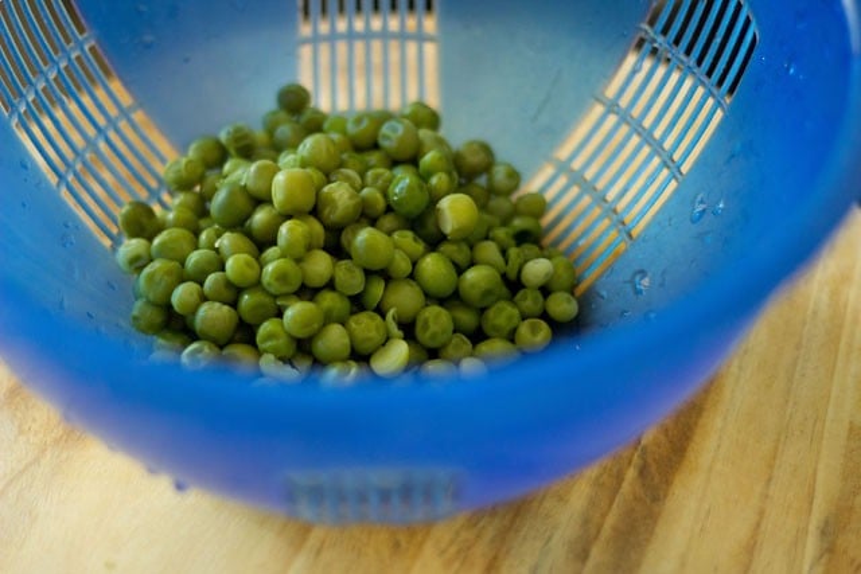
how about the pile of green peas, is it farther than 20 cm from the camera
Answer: Yep.
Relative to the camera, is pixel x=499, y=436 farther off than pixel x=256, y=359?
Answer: Nope.
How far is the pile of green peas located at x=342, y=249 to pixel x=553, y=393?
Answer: Approx. 10.0 cm.
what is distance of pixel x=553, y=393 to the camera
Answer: Approx. 20.9 cm.
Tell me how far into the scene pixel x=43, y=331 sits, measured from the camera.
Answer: Approx. 21.3 cm.
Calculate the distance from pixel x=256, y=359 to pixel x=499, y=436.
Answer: Approx. 8.2 cm.
